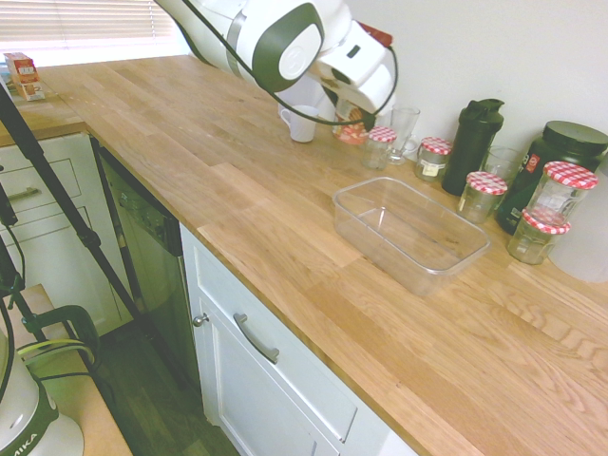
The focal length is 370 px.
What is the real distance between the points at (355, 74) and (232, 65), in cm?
16.5
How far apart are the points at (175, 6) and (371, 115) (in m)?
0.354
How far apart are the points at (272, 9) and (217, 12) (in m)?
0.083
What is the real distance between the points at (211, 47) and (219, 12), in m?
0.040
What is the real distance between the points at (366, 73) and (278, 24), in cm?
14.7
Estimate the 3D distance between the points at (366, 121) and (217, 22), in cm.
30.1
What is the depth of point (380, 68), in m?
0.527
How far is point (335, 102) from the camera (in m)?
0.693
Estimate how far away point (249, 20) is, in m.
0.427
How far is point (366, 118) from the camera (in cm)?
64.9
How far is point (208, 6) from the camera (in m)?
0.465
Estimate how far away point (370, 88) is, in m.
0.530
